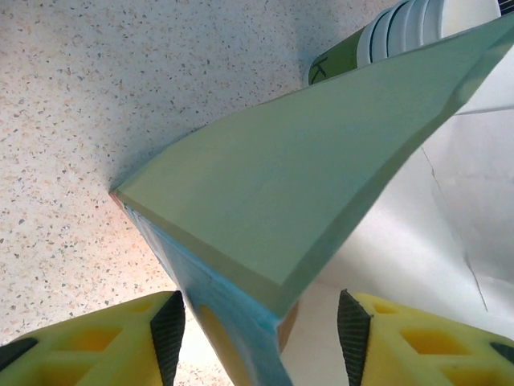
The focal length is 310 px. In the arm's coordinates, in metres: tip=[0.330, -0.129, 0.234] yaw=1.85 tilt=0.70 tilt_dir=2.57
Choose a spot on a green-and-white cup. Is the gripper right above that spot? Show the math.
Green-and-white cup: pixel (393, 36)
Going straight down, the gripper lands at: (132, 223)
Error right in the picture ≈ 0.179 m
Error up in the picture ≈ 0.155 m
Picture right, in the arm's axes = (cos(yaw), sin(yaw)) = (cos(1.85), sin(1.85)) = (-0.276, 0.961)
Picture up, in the arm's axes = (-sin(yaw), cos(yaw)) = (-0.961, -0.276)
Move = error right × picture right + error up × picture up = 0.179 × (-0.276, 0.961) + 0.155 × (-0.961, -0.276) = (-0.198, 0.129) m
Target = tip + move = (0.330, -0.129) + (-0.198, 0.129) = (0.132, 0.000) m
Distance to move = √((-0.198)² + 0.129²) = 0.236 m
Lined up (within 0.02 m)? 0.236 ≥ 0.02, so no
